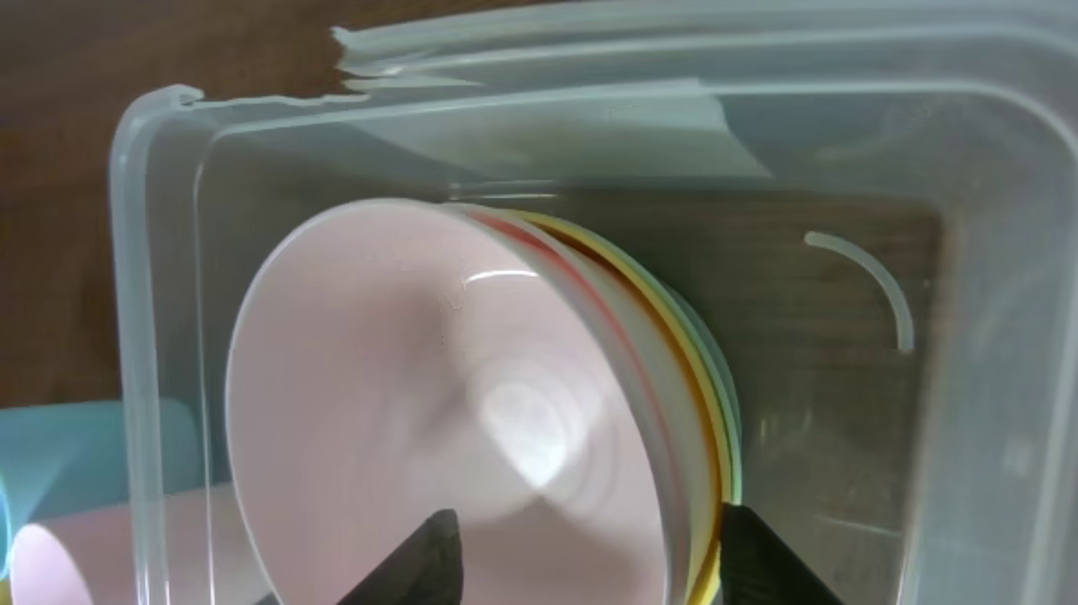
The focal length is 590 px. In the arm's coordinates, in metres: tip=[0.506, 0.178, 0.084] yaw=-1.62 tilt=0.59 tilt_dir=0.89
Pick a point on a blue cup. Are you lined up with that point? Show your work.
Blue cup: pixel (62, 438)
Where the gripper would land: (724, 419)
Offset right in the image ≈ -0.283 m
Offset up in the image ≈ -0.034 m
Image right, in the arm's axes = (cos(yaw), sin(yaw)) = (cos(-1.62), sin(-1.62)) = (-0.049, -0.999)
Image up, in the arm's axes = (-sin(yaw), cos(yaw)) = (0.999, -0.049)
Move = offset right × image right + offset up × image up = -0.283 × (-0.049, -0.999) + (-0.034) × (0.999, -0.049) = (-0.020, 0.284) m
Goal = tip + move = (0.506, 0.178) + (-0.020, 0.284) = (0.486, 0.462) m
Length of the move = √((-0.020)² + 0.284²) = 0.285 m
Lined up (within 0.02 m)? 0.285 ≥ 0.02, so no
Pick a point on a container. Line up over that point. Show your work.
Container: pixel (971, 200)
Where the gripper would land: (724, 419)
Offset right in the image ≈ 0.058 m
Offset up in the image ≈ 0.061 m
Image right, in the arm's axes = (cos(yaw), sin(yaw)) = (cos(-1.62), sin(-1.62)) = (-0.049, -0.999)
Image up, in the arm's axes = (-sin(yaw), cos(yaw)) = (0.999, -0.049)
Move = offset right × image right + offset up × image up = 0.058 × (-0.049, -0.999) + 0.061 × (0.999, -0.049) = (0.058, -0.061) m
Goal = tip + move = (0.506, 0.178) + (0.058, -0.061) = (0.564, 0.117) m
Length of the move = √(0.058² + (-0.061)²) = 0.084 m
Already lined up (within 0.02 m)? 0.084 ≥ 0.02, so no
